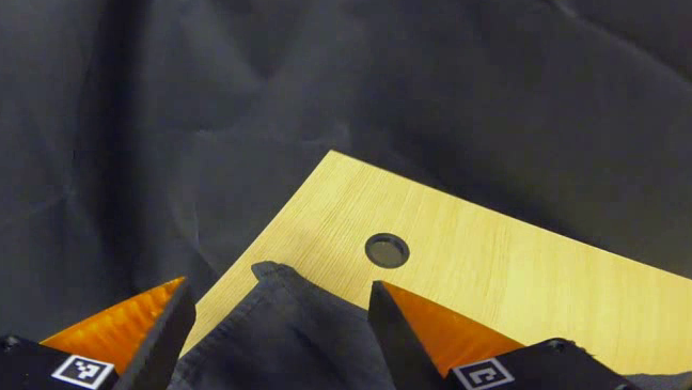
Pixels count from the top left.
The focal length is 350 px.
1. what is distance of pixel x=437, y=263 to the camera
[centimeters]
It's about 37.0 centimeters away.
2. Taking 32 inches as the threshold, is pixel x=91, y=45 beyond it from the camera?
No.
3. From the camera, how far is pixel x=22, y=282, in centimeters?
Roughly 41.1 centimeters.
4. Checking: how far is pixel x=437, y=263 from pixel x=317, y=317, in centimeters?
Around 15.1 centimeters.
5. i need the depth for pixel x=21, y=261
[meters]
Estimated at 0.399 meters.
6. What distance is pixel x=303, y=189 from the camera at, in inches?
Roughly 16.6 inches from the viewpoint.
